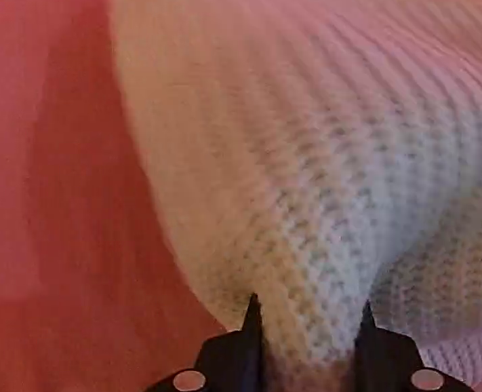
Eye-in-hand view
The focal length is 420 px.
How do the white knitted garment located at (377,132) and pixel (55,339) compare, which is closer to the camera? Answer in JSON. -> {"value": "white knitted garment located at (377,132)"}
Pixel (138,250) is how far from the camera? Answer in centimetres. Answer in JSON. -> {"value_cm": 18.0}
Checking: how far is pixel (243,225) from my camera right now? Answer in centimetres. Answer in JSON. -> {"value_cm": 10.2}
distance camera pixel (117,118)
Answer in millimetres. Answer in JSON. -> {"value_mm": 210}
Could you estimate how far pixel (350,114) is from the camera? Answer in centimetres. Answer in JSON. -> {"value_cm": 10.1}
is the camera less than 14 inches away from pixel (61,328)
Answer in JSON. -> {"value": true}
